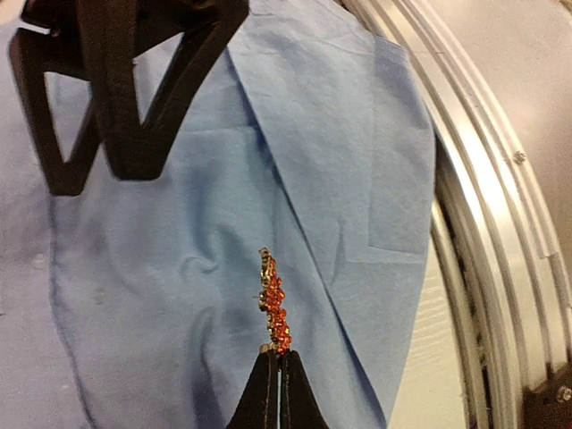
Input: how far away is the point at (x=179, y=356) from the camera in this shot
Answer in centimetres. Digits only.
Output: 13.5
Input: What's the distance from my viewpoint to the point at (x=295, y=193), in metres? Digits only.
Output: 0.184
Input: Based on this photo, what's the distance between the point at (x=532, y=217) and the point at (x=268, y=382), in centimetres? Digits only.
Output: 23.3
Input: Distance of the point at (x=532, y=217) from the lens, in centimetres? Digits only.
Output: 18.1
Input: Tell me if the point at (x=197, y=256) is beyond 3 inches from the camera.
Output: yes
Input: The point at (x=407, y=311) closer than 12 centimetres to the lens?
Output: no
